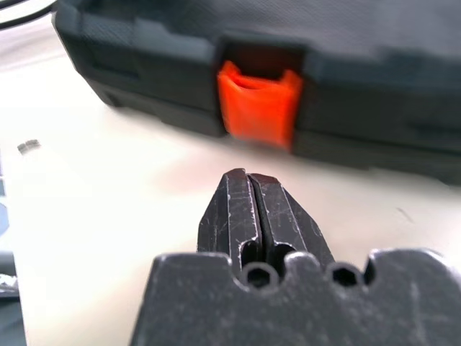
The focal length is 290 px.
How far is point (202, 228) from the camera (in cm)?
7.2
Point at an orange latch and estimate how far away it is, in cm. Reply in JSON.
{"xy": [258, 106], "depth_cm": 11.3}
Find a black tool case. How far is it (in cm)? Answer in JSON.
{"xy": [377, 63], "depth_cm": 9.4}
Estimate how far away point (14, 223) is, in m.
0.15
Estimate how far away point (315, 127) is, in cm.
11.8
